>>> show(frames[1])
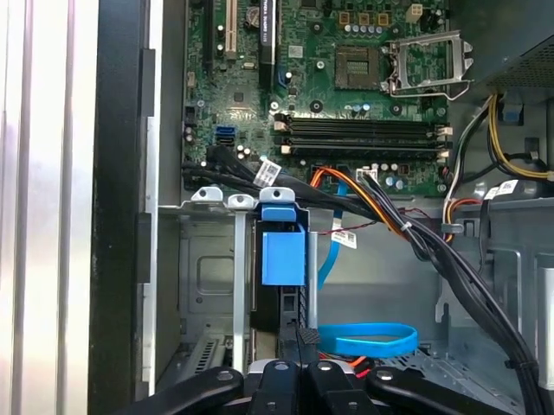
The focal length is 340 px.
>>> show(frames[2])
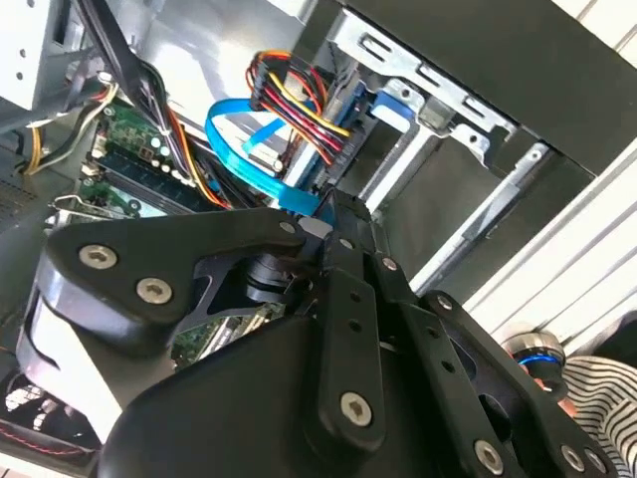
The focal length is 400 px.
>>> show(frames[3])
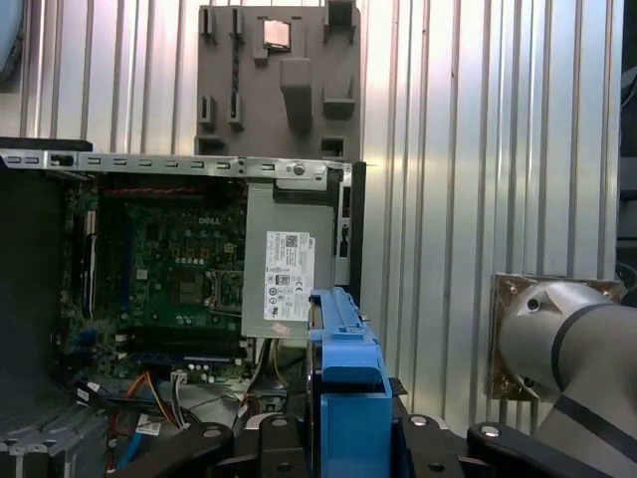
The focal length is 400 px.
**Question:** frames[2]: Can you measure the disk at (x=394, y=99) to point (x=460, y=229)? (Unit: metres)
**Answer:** 0.066 m

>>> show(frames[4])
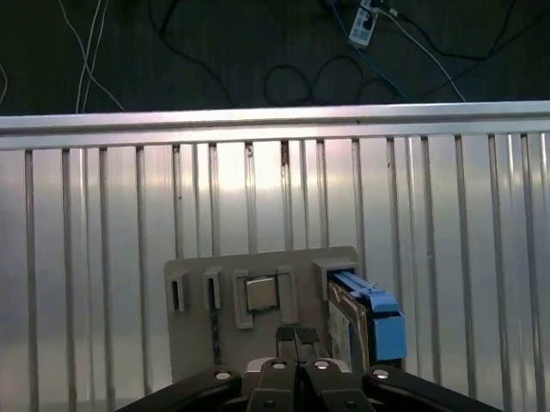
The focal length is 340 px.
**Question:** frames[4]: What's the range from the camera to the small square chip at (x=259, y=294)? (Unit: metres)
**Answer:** 0.354 m

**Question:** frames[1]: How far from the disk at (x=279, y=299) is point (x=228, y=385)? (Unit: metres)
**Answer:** 0.073 m

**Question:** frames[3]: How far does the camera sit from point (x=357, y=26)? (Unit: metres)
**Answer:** 0.501 m

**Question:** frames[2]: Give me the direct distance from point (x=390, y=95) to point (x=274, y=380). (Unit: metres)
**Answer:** 0.131 m

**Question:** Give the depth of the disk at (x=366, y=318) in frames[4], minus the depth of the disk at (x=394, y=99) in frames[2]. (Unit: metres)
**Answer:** 0.055 m

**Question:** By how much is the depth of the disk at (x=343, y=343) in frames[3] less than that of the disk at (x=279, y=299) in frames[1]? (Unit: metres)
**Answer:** 0.048 m

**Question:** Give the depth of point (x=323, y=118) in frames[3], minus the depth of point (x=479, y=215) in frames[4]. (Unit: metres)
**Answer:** 0.115 m

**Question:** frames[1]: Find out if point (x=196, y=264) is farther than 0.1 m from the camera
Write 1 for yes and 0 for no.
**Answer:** 1

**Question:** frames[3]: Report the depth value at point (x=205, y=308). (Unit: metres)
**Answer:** 0.486 m

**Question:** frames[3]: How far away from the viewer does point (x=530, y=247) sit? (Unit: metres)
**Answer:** 0.507 m

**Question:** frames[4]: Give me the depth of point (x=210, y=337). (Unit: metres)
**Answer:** 0.359 m

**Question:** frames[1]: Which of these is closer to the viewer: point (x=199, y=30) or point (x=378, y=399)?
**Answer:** Point (x=378, y=399)

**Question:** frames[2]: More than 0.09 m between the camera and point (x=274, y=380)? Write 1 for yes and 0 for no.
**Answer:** 0

